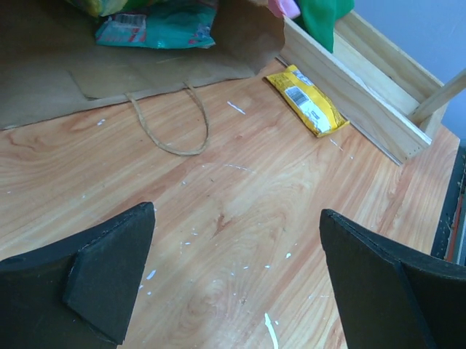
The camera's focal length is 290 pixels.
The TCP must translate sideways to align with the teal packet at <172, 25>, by 7.9 cm to the left.
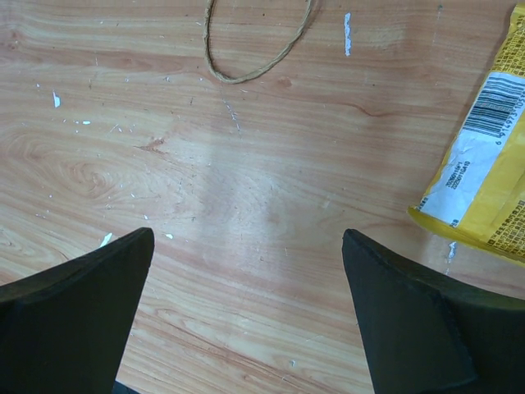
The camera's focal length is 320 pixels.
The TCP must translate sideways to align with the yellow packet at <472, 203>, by 11.3 cm to the right.
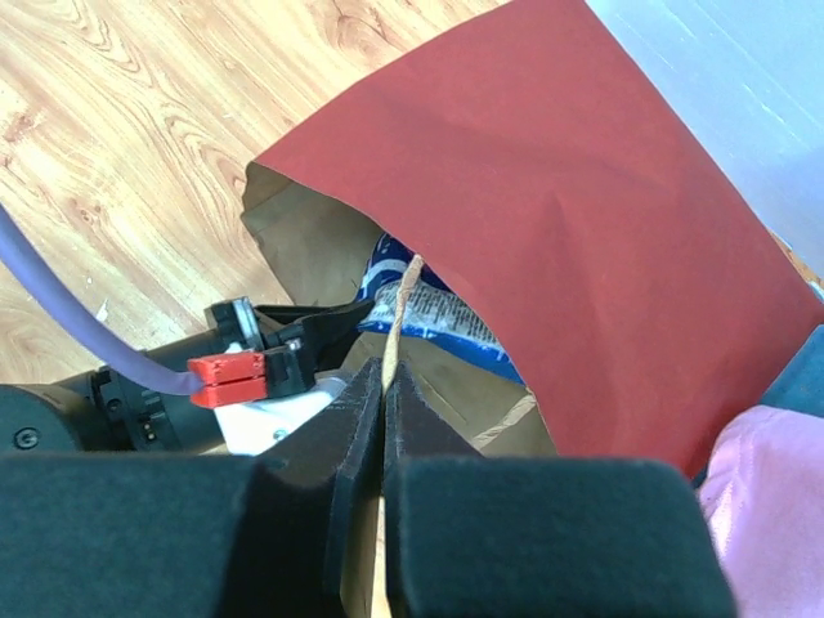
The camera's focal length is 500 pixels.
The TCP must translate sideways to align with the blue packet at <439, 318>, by 2.4 cm to the right.
